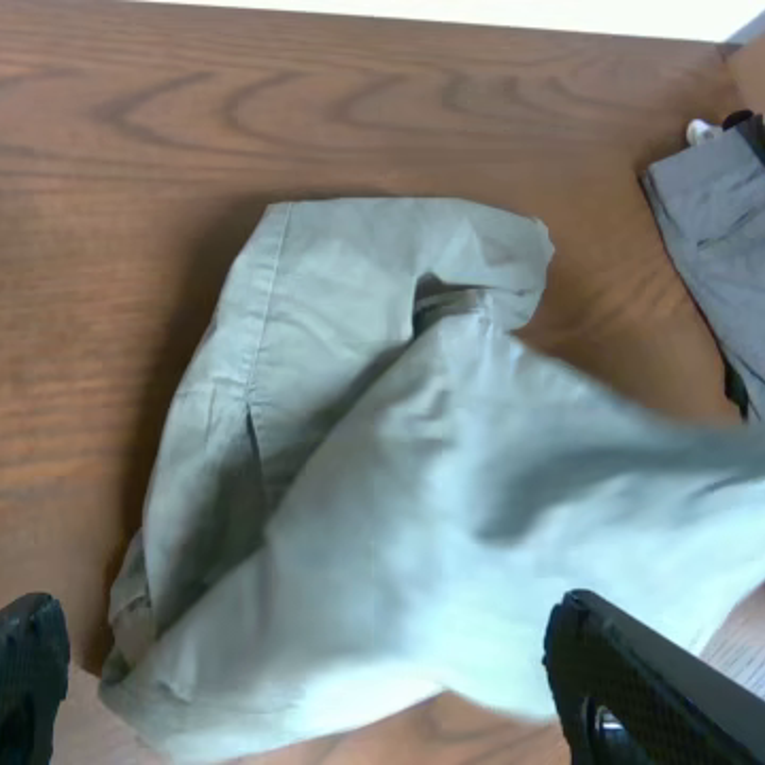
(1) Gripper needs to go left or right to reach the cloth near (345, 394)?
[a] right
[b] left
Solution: [a] right
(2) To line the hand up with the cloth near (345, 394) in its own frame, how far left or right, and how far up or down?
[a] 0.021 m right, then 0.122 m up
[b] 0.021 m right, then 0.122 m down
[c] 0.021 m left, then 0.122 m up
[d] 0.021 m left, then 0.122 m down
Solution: [b] 0.021 m right, then 0.122 m down
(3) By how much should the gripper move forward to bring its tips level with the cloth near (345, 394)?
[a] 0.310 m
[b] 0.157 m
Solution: [a] 0.310 m
